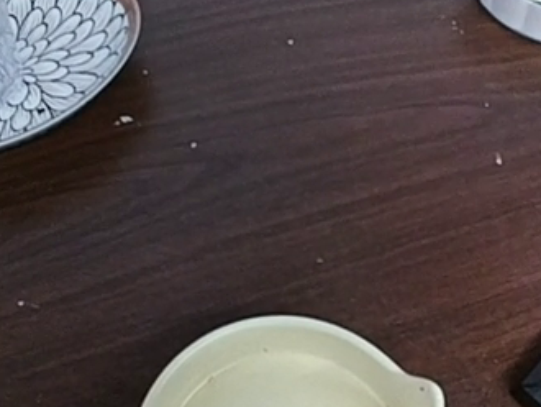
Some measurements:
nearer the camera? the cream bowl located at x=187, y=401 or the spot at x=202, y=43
cream bowl located at x=187, y=401

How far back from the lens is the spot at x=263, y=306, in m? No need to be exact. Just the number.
0.29

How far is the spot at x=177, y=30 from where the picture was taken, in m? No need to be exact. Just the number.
0.42

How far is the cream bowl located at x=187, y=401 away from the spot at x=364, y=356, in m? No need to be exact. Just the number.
0.08

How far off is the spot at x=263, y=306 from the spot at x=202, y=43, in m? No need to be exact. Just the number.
0.22

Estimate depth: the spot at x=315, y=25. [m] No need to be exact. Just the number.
0.43

